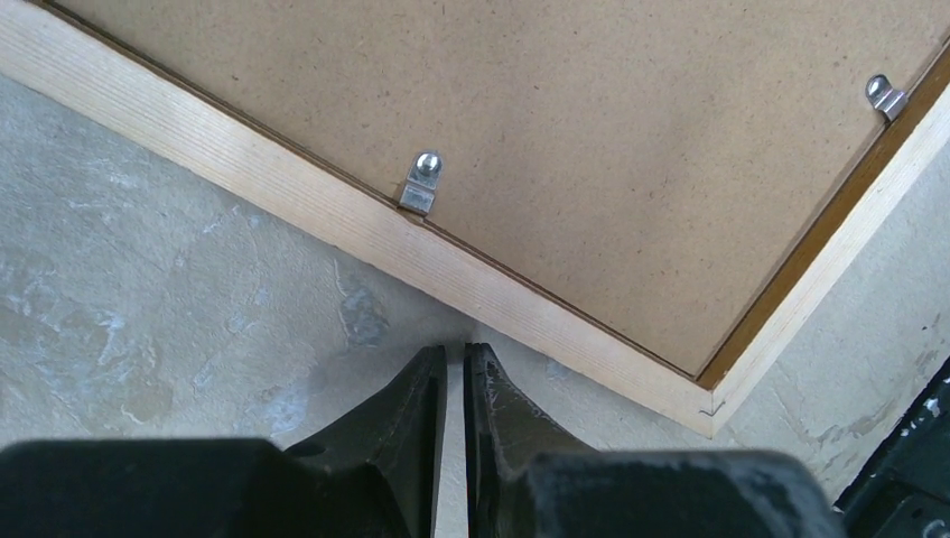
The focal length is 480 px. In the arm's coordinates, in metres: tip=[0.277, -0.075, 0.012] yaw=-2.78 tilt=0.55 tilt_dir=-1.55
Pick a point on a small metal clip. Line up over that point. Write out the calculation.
Small metal clip: at (888, 100)
Where the gripper would land: (454, 349)
Offset right in the picture ≈ 0.137 m
Offset up in the picture ≈ 0.077 m
Picture right, in the arm's axes = (cos(yaw), sin(yaw)) = (cos(-2.78), sin(-2.78)) = (-0.935, -0.354)
Picture up, in the arm's axes = (-sin(yaw), cos(yaw)) = (0.354, -0.935)
Move = offset right × picture right + offset up × picture up = 0.137 × (-0.935, -0.354) + 0.077 × (0.354, -0.935) = (-0.101, -0.120) m
Goal = tip + move = (0.277, -0.075) + (-0.101, -0.120) = (0.176, -0.195) m
Length of the move = √((-0.101)² + (-0.120)²) = 0.157 m
Lined up to begin with (within 0.02 m)? 0.157 ≥ 0.02, so no
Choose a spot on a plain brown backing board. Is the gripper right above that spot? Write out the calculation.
Plain brown backing board: at (615, 131)
Where the gripper would land: (454, 349)
Offset right in the picture ≈ 0.043 m
Offset up in the picture ≈ 0.066 m
Picture right, in the arm's axes = (cos(yaw), sin(yaw)) = (cos(-2.78), sin(-2.78)) = (-0.935, -0.354)
Picture up, in the arm's axes = (-sin(yaw), cos(yaw)) = (0.354, -0.935)
Move = offset right × picture right + offset up × picture up = 0.043 × (-0.935, -0.354) + 0.066 × (0.354, -0.935) = (-0.017, -0.077) m
Goal = tip + move = (0.277, -0.075) + (-0.017, -0.077) = (0.260, -0.152) m
Length of the move = √((-0.017)² + (-0.077)²) = 0.079 m
Lined up (within 0.02 m)? 0.079 ≥ 0.02, so no
